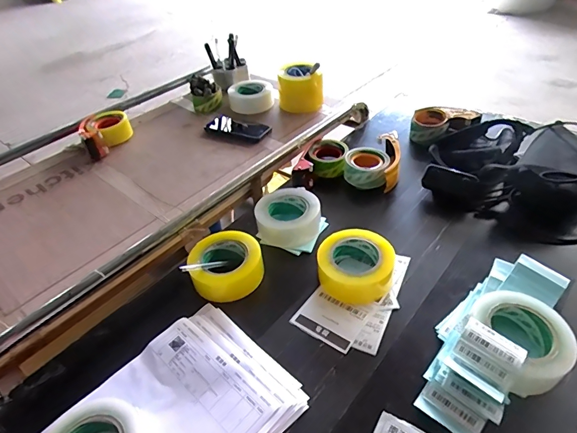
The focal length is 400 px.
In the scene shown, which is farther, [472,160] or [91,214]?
[472,160]

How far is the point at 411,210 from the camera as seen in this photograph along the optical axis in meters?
0.75

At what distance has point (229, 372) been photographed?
51.7 cm

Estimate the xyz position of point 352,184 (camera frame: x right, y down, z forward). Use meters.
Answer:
(0.128, -0.065, 0.788)

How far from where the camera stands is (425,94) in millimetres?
2088

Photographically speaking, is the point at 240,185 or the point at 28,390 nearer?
the point at 28,390

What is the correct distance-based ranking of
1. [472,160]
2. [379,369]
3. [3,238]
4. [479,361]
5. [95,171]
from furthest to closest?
[472,160] > [95,171] > [3,238] > [379,369] > [479,361]

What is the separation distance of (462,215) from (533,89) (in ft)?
6.02

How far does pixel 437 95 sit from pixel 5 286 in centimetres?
208.7

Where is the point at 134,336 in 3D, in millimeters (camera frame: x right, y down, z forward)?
(-229, 179, 590)

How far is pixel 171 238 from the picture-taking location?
637mm

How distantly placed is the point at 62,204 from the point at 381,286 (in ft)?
1.68

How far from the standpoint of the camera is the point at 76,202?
620 millimetres

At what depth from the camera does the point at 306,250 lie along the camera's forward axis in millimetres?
676

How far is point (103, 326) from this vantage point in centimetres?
56.4

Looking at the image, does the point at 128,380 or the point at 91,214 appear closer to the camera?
the point at 128,380

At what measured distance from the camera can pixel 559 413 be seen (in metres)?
0.47

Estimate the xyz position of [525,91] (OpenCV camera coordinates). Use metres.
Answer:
(1.264, -0.665, 2.112)

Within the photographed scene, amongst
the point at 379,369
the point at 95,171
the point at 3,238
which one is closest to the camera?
the point at 379,369

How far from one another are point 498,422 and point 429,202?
399 millimetres

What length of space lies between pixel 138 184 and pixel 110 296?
19.7 cm

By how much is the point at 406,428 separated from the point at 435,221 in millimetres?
494

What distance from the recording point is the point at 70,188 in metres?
0.64
